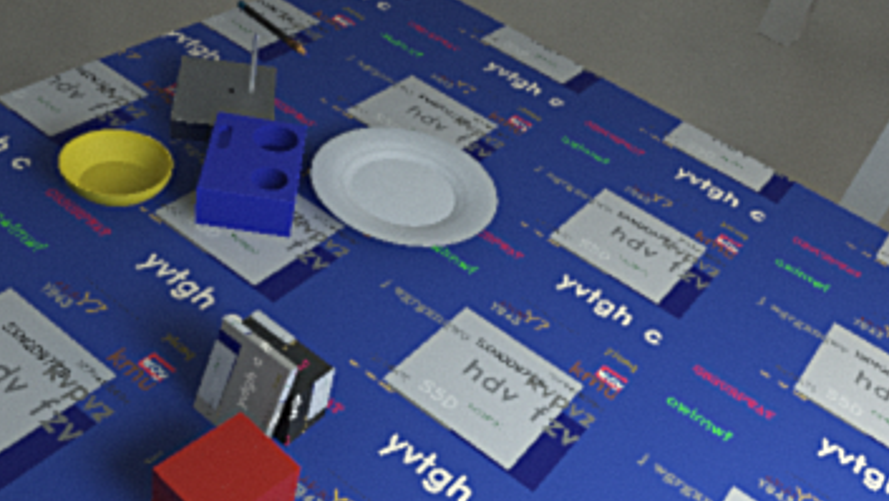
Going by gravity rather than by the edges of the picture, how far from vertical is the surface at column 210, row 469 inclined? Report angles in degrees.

90 deg.

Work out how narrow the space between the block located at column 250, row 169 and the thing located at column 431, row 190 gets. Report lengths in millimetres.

10 mm.

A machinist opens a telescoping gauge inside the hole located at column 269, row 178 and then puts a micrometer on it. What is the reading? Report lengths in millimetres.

31 mm.

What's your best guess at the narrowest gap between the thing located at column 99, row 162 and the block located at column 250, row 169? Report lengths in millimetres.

26 mm.

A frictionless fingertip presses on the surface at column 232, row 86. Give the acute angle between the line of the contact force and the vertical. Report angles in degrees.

0 deg.

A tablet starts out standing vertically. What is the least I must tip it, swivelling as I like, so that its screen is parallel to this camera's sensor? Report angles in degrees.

40 deg.

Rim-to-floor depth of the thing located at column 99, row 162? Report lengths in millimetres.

23 mm.

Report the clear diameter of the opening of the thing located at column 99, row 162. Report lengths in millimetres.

87 mm.

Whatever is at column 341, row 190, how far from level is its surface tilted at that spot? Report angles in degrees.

16 deg.

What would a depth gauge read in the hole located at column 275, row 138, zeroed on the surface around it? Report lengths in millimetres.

22 mm.

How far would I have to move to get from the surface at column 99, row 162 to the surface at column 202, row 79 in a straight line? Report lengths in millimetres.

148 mm.

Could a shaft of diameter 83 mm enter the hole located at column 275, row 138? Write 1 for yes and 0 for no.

0

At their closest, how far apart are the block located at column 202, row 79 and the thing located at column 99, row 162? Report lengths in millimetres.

43 mm.

